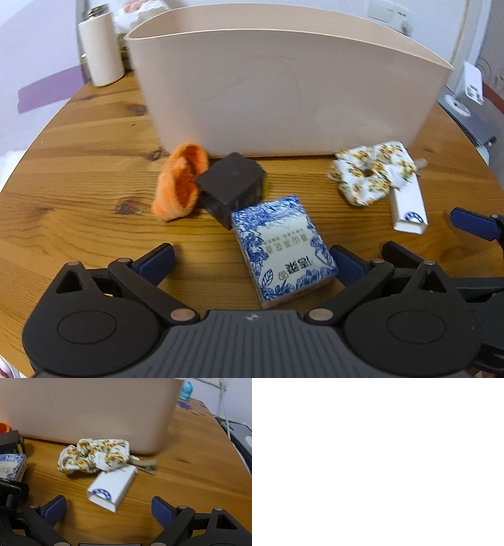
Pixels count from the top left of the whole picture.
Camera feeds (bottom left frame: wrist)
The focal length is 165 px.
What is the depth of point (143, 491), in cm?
18.2
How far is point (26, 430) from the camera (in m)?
0.22
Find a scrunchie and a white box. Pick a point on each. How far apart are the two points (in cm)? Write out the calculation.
Scrunchie: pixel (94, 456), depth ≈ 17.8 cm
White box: pixel (112, 489), depth ≈ 16.0 cm
Difference in the image plane ≈ 3.8 cm
Depth difference = 17.8 − 16.0 = 1.8 cm
Distance = √(difference in the image plane² + depth difference²) = √(3.8² + 1.8²) = 4.2 cm
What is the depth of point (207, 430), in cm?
34.2
